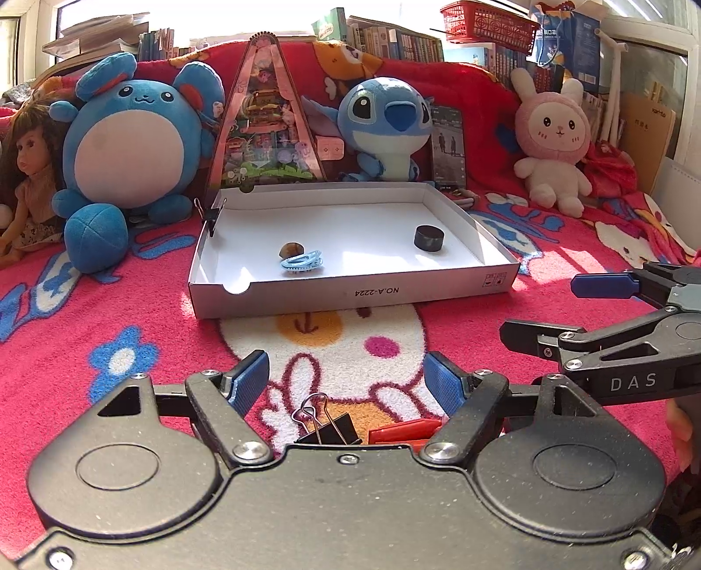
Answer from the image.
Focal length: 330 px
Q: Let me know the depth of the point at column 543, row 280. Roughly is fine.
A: 33 cm, roughly.
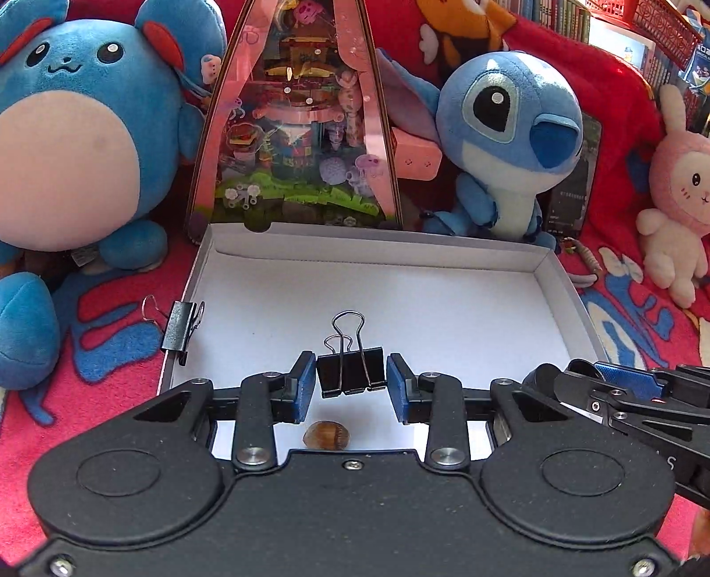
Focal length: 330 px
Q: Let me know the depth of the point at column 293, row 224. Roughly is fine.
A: 24 cm, roughly.
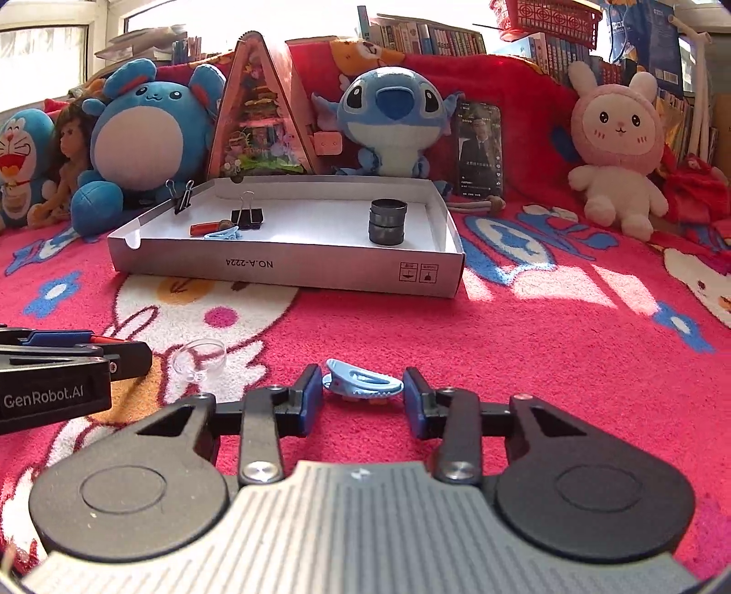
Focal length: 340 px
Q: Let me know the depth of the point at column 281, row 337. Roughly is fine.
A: 20 cm, roughly.
